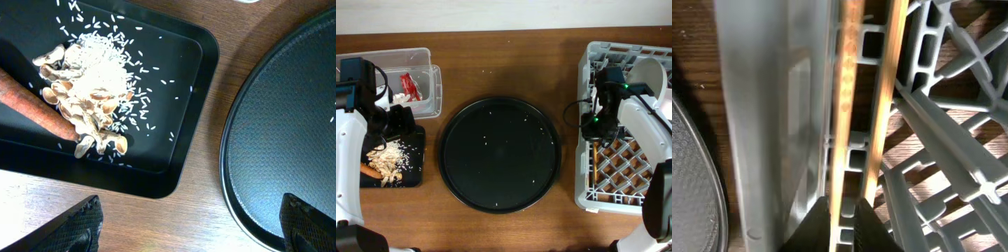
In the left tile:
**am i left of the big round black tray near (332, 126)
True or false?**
True

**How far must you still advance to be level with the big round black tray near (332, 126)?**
Around 195 millimeters

